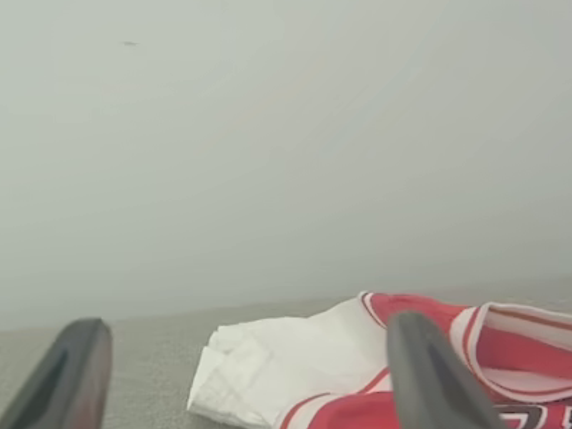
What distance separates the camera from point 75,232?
61.8 cm

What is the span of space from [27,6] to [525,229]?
0.47 m

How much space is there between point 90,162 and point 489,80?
0.34 metres

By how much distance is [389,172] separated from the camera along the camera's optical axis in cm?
62.8

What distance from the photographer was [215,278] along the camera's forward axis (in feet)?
2.11

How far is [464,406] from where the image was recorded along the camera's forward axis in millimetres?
83

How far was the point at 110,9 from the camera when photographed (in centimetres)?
56.6

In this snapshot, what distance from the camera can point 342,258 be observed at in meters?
0.65

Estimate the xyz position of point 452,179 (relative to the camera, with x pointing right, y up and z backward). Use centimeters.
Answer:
(14.9, 3.0, -63.5)

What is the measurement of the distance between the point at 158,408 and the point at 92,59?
32.6 cm

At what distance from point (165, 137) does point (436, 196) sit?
0.805 ft

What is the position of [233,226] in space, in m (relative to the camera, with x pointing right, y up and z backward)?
(-0.046, -0.012, -0.629)

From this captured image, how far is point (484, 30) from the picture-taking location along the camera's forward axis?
23.53 inches

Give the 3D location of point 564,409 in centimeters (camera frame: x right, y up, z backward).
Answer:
(11.6, -8.2, -28.6)

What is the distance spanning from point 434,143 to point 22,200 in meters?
0.36

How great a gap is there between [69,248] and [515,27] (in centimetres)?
42.5

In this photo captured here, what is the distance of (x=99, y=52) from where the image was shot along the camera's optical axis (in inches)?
22.59

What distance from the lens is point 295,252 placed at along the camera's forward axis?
64.3 cm
